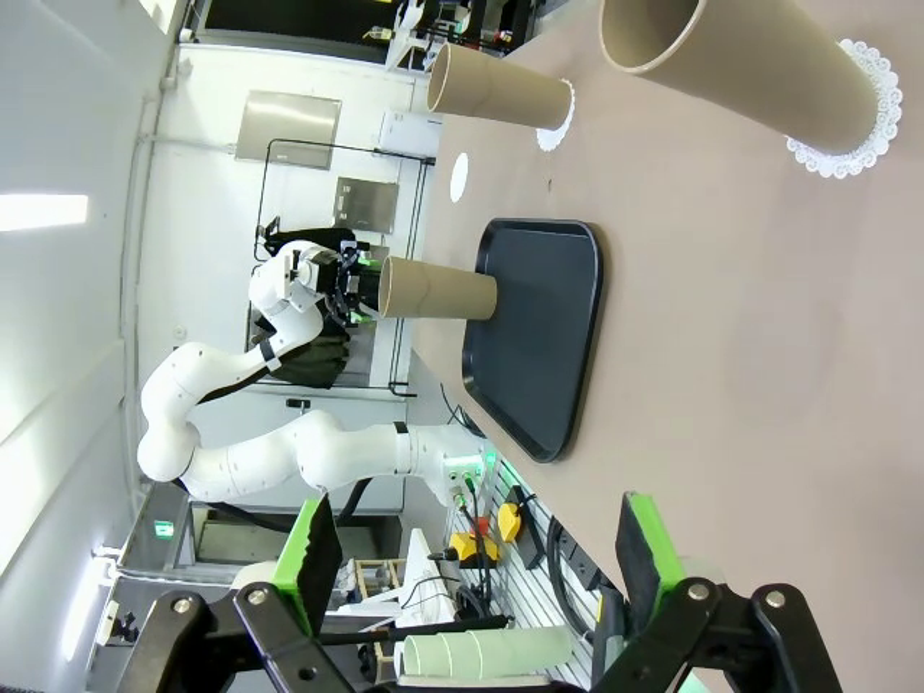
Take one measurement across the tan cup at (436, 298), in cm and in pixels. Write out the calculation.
Physical size ≈ 6.9 cm
Edge pixels: (436, 317), (438, 266)
Apparent size = √((438 − 436)² + (317 − 266)²) = 51 px
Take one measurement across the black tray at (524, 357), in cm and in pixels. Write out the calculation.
Physical size ≈ 26.6 cm
Edge pixels: (513, 438), (547, 220)
Apparent size = √((547 − 513)² + (438 − 220)²) = 221 px
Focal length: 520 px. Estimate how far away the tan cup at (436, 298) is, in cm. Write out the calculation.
Depth = focal length × physical size / apparent size = 520 × 6.9 / 51 = 70.4 cm
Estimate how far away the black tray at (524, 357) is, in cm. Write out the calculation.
Depth = focal length × physical size / apparent size = 520 × 26.6 / 221 = 62.6 cm
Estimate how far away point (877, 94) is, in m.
0.21
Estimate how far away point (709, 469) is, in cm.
34.4
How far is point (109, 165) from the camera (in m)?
2.77
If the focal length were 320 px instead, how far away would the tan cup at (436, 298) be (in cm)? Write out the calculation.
Depth = focal length × physical size / apparent size = 320 × 6.9 / 51 = 43.3 cm
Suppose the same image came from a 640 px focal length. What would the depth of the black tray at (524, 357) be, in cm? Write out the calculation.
Depth = focal length × physical size / apparent size = 640 × 26.6 / 221 = 77.0 cm
